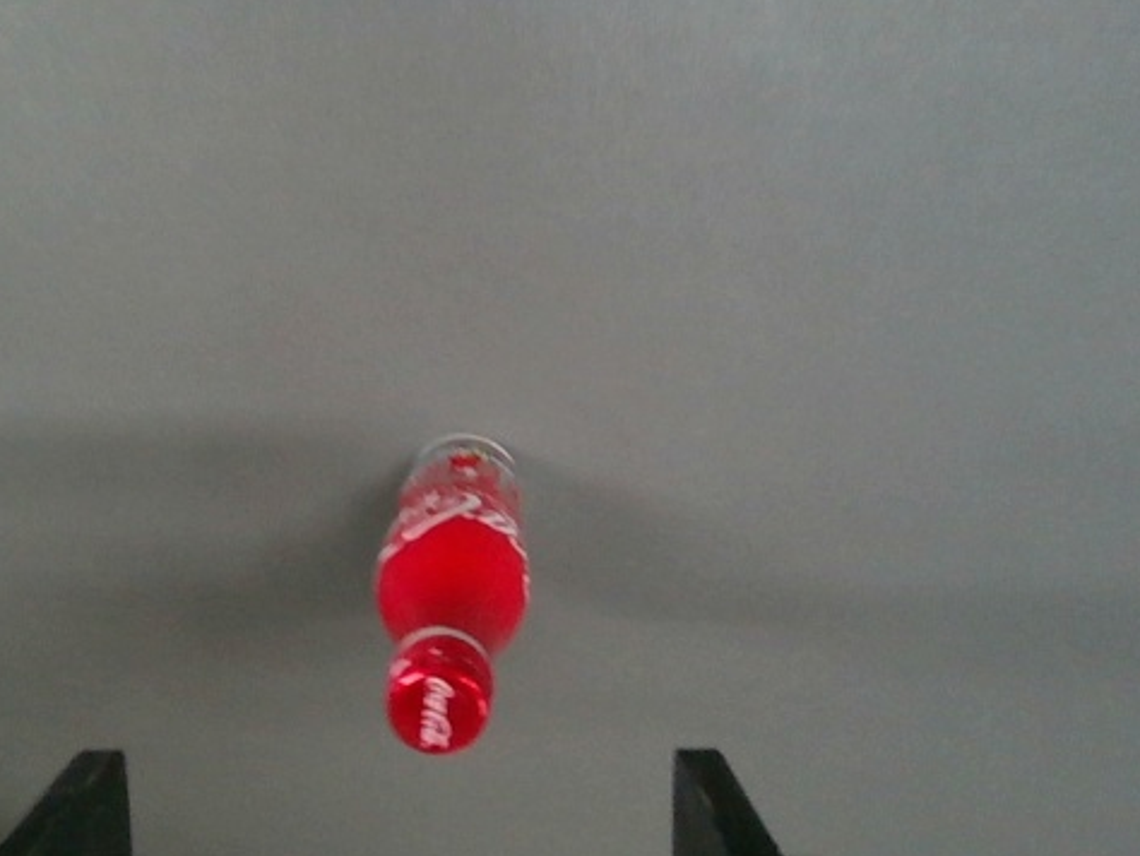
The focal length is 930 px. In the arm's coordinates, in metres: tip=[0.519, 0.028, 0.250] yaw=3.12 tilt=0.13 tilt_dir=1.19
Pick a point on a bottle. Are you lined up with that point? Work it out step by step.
Bottle: at (450, 573)
Going straight down, the gripper lands at: (456, 424)
Gap right in the picture ≈ 0.003 m
Gap up in the picture ≈ -0.015 m
Picture right, in the arm's axes = (cos(yaw), sin(yaw)) = (cos(3.12), sin(3.12)) = (-1.000, 0.022)
Picture up, in the arm's axes = (-sin(yaw), cos(yaw)) = (-0.022, -1.000)
Move = gap right · picture right + gap up · picture up = 0.003 · (-1.000, 0.022) + (-0.015) · (-0.022, -1.000) = (-0.003, 0.015) m
Goal = tip + move = (0.519, 0.028) + (-0.003, 0.015) = (0.516, 0.043) m
Distance to move = √((-0.003)² + 0.015²) = 0.015 m
Lined up (within 0.02 m)? 0.015 < 0.02, so yes
